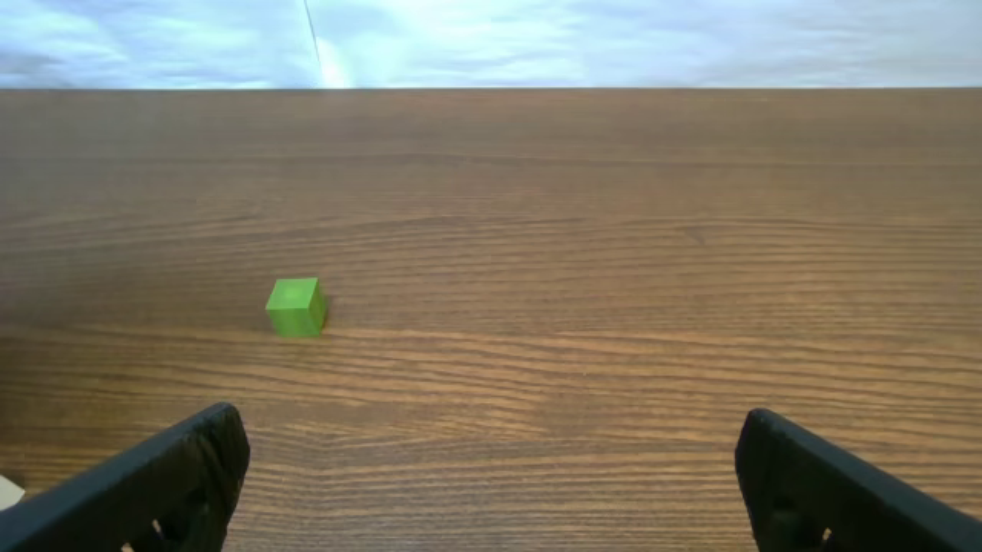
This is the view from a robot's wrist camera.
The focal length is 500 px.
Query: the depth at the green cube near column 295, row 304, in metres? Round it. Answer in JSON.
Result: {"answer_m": 0.31}
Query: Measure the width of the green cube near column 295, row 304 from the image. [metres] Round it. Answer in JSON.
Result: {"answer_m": 0.04}
